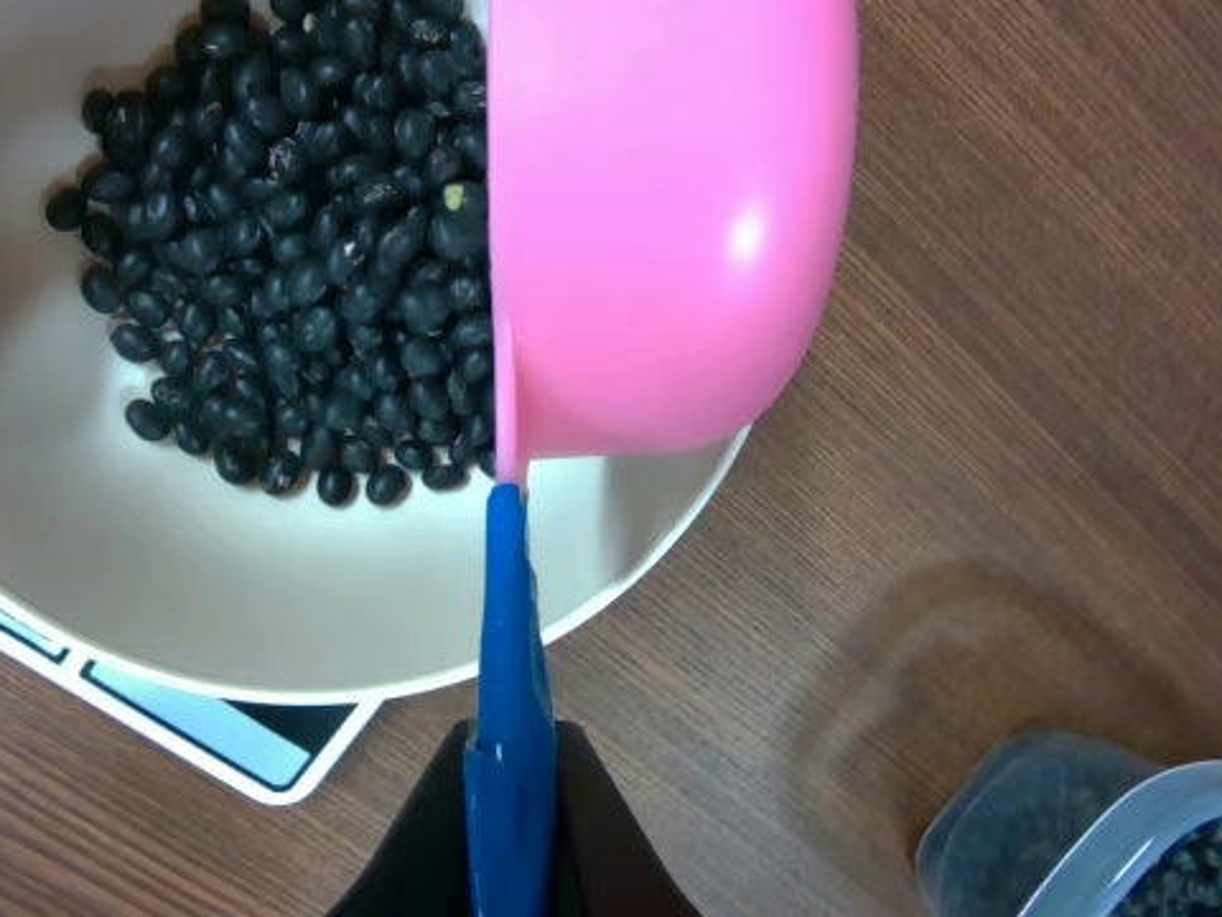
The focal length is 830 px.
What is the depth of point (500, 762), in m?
0.069
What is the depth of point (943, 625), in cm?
28.0
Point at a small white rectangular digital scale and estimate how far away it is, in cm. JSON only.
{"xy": [268, 750], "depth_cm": 23.7}
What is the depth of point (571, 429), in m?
0.113
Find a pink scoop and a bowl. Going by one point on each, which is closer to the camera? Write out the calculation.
Pink scoop: at (670, 105), depth ≈ 9.3 cm
Bowl: at (268, 599), depth ≈ 17.3 cm
Depths: 9.3 < 17.3
Closer: pink scoop
